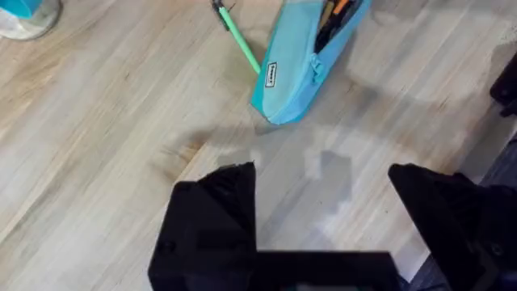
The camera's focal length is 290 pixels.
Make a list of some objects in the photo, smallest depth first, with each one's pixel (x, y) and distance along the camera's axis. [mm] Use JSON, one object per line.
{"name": "light blue pencil case", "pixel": [292, 75], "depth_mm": 355}
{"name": "green pen", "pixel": [223, 12], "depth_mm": 421}

